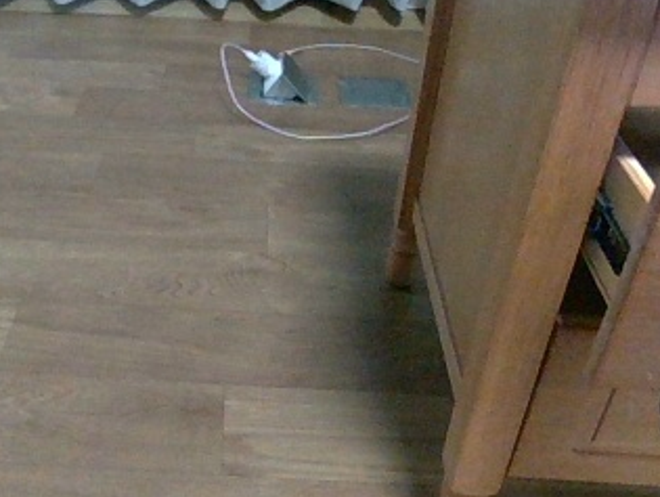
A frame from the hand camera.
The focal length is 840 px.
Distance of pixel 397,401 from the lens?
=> 0.871 meters
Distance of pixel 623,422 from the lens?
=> 0.619 meters
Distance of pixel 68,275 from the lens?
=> 0.979 meters
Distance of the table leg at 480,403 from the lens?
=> 0.608 meters
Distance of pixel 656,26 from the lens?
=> 0.438 meters
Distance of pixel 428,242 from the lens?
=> 0.859 meters
